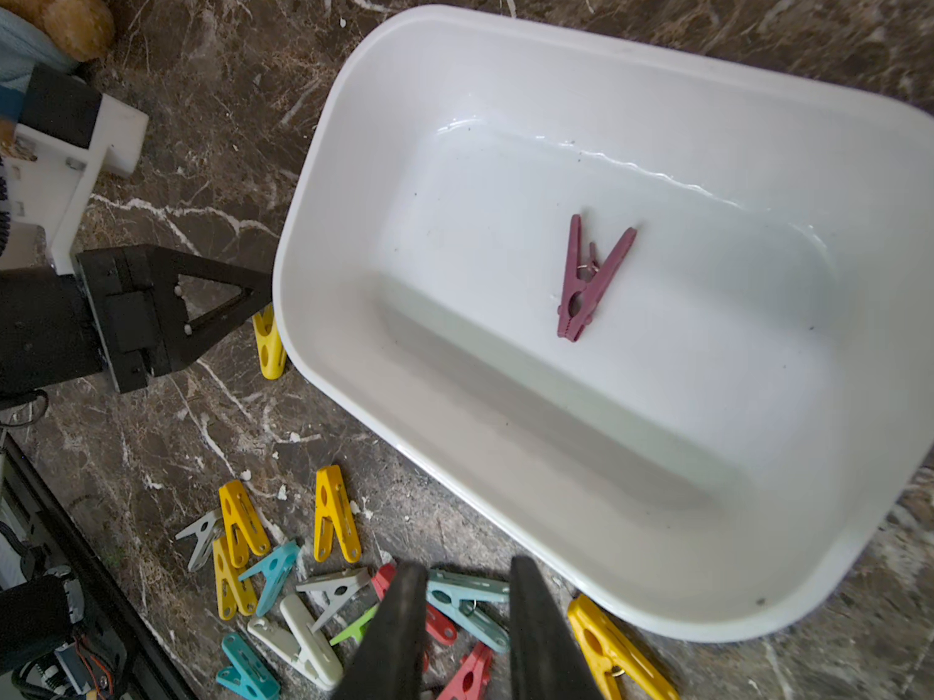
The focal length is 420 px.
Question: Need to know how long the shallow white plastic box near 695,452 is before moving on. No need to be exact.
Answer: Approximately 0.25 metres.

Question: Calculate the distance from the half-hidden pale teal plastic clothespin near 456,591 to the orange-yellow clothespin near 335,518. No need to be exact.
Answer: Approximately 0.09 metres.

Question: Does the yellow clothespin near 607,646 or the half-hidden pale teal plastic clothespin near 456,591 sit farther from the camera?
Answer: The half-hidden pale teal plastic clothespin.

